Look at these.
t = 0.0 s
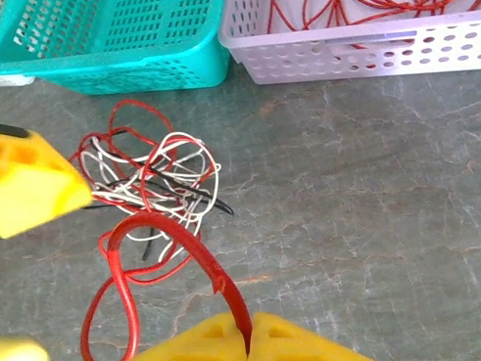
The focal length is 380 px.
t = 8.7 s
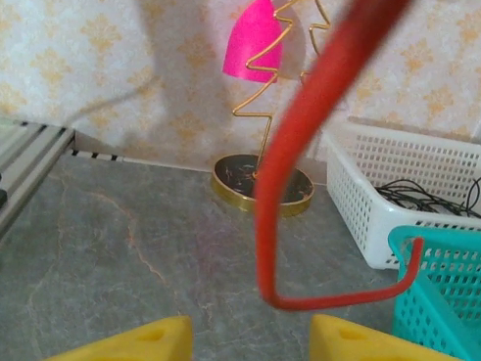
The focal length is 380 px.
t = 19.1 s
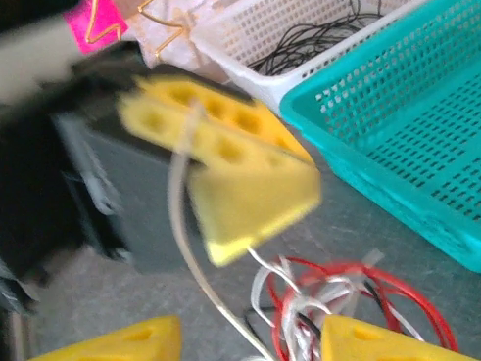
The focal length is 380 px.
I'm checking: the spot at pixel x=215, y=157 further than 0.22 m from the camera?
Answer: no
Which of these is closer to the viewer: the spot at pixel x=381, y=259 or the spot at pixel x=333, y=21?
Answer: the spot at pixel x=381, y=259
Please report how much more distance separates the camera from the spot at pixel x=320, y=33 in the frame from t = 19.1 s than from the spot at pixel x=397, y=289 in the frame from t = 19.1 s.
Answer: approximately 0.329 m
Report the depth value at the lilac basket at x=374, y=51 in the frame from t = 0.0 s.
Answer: approximately 0.320 m
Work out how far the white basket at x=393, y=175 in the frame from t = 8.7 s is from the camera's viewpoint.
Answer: approximately 0.626 m
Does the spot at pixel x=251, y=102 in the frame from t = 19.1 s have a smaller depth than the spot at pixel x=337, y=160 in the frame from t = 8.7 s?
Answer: yes
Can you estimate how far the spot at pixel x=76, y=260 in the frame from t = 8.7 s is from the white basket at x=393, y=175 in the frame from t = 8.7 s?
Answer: approximately 0.490 m
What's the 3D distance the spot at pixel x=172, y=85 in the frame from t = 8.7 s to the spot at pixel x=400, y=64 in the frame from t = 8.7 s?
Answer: approximately 0.377 m
